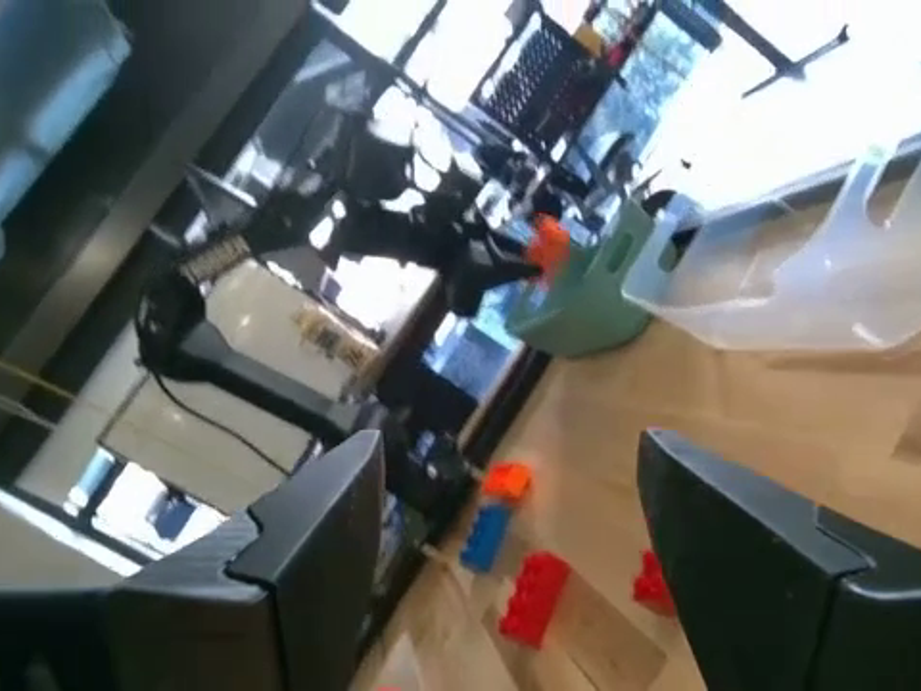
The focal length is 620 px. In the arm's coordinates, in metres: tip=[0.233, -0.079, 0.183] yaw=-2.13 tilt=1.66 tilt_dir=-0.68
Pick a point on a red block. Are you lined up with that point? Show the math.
Red block: at (543, 572)
Going straight down, the gripper lands: below the picture
Error right in the picture: about -0.143 m
Error up in the picture: about 0.307 m
Picture right, in the arm's axes = (cos(yaw), sin(yaw)) = (cos(-2.13), sin(-2.13)) = (-0.531, -0.848)
Picture up, in the arm's axes = (-sin(yaw), cos(yaw)) = (0.848, -0.531)
Move = error right * picture right + error up * picture up = -0.143 * (-0.531, -0.848) + 0.307 * (0.848, -0.531) = (0.336, -0.042) m
Goal = tip + move = (0.233, -0.079) + (0.336, -0.042) = (0.569, -0.121) m
Length of the move = sqrt(0.336^2 + (-0.042)^2) = 0.339 m
Lined up (within 0.02 m)? 0.339 >= 0.02, so no
